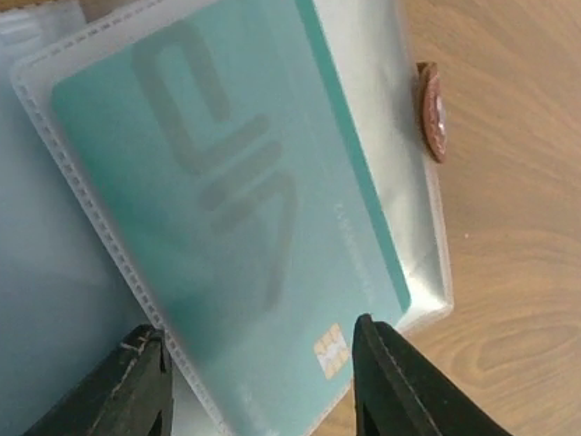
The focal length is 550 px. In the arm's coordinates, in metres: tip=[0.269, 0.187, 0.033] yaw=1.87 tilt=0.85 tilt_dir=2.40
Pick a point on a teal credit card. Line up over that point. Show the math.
Teal credit card: pixel (231, 208)
Spot straight below the gripper: (222, 339)
Error right in the picture ≈ 0.000 m
Error up in the picture ≈ 0.025 m
Picture right, in the arm's axes = (cos(yaw), sin(yaw)) = (cos(1.87), sin(1.87)) = (-0.295, 0.956)
Picture up, in the arm's axes = (-sin(yaw), cos(yaw)) = (-0.956, -0.295)
Move = error right × picture right + error up × picture up = 0.000 × (-0.295, 0.956) + 0.025 × (-0.956, -0.295) = (-0.024, -0.007) m
Goal = tip + move = (0.269, 0.187) + (-0.024, -0.007) = (0.245, 0.180) m
Length of the move = √((-0.024)² + (-0.007)²) = 0.025 m
Lined up before the move (within 0.02 m)? 0.025 ≥ 0.02, so no
